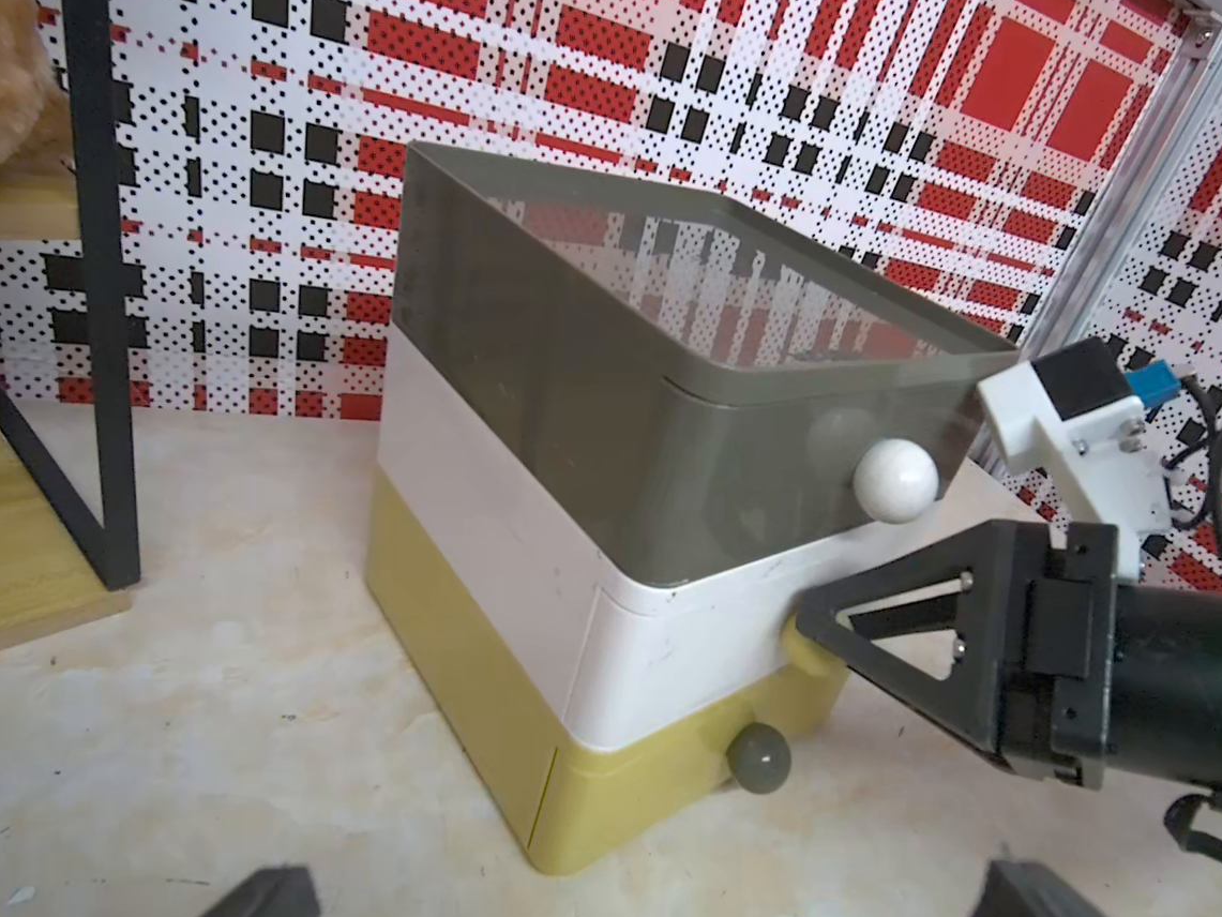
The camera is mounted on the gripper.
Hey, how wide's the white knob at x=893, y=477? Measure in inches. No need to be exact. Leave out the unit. 1
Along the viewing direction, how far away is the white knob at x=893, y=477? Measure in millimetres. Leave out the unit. 249
